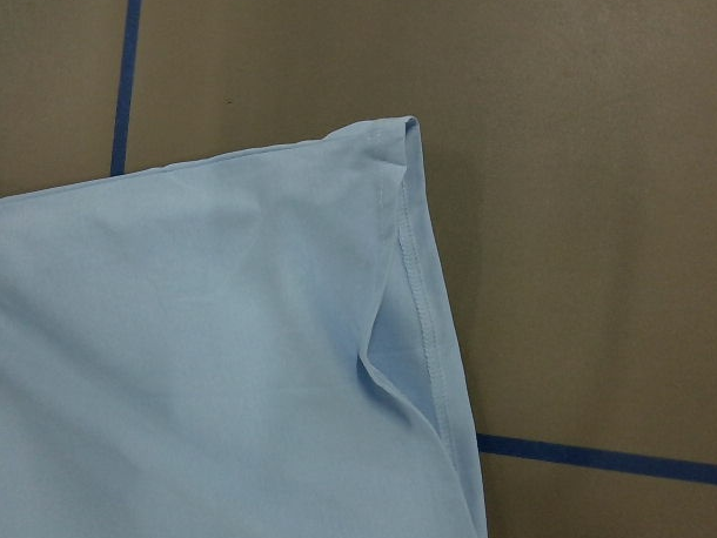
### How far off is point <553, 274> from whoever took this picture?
approximately 11.5 in

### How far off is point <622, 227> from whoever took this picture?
approximately 11.3 in

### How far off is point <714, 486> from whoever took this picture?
approximately 10.7 in

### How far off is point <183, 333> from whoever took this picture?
approximately 12.9 in

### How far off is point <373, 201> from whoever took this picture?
approximately 11.8 in

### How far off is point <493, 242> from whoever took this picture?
approximately 11.8 in

